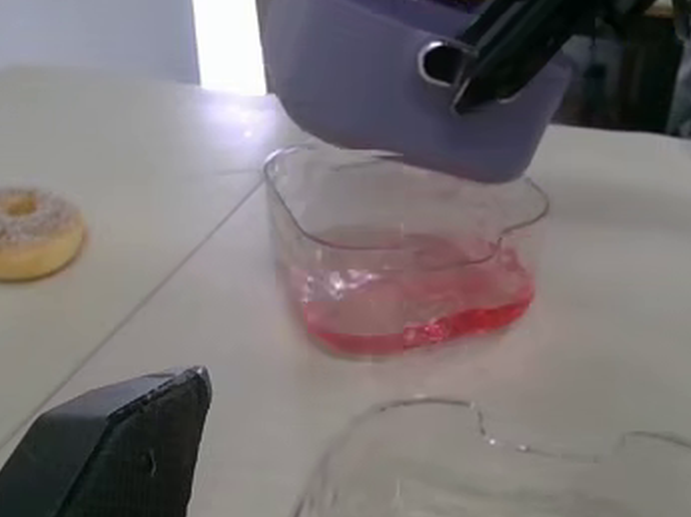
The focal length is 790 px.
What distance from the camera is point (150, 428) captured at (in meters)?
0.08

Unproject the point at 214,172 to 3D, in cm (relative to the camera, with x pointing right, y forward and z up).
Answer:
(-10.5, 65.7, 6.9)

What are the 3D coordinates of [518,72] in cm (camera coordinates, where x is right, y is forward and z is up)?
(7.5, 34.5, 8.0)

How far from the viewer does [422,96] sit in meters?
0.36

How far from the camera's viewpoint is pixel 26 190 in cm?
54.6

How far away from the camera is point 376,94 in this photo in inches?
14.22

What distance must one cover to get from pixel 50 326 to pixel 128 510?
42.6 cm

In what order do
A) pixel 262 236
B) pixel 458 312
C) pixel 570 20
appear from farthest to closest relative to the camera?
1. pixel 262 236
2. pixel 458 312
3. pixel 570 20

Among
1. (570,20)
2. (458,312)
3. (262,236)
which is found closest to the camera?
(570,20)

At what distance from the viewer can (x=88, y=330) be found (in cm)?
46.6

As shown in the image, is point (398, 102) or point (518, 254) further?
point (518, 254)

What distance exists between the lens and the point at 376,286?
40.5 centimetres

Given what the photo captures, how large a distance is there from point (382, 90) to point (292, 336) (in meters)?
0.16

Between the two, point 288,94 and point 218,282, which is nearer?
point 288,94

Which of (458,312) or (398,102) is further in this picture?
(458,312)

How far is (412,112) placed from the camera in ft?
1.20

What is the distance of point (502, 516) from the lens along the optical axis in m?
0.33

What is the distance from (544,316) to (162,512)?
1.356ft

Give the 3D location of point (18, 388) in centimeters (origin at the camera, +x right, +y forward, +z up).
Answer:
(-17.1, 42.1, -6.9)

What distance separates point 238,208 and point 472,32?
0.29 m

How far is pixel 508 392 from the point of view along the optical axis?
0.41 meters

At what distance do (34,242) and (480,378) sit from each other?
0.29 m
